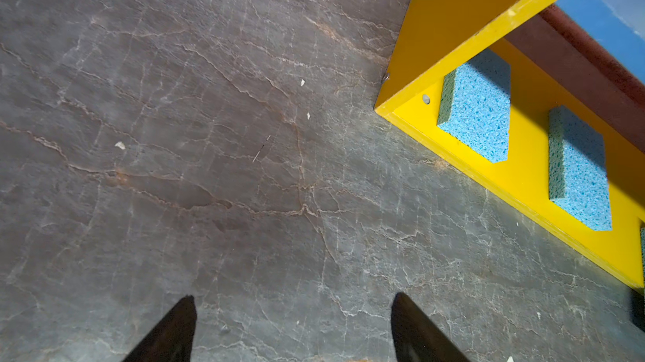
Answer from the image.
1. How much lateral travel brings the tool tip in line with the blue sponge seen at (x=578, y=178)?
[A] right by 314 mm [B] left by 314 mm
[A] right by 314 mm
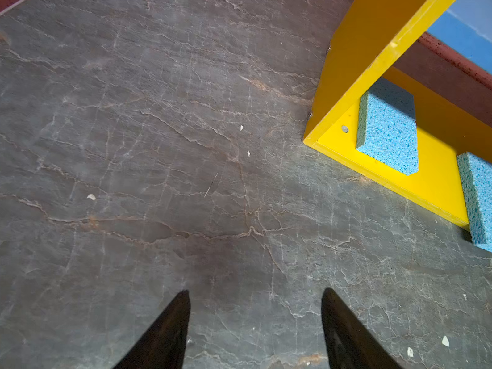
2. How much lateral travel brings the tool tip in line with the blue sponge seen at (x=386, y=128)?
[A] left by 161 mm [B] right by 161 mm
[B] right by 161 mm
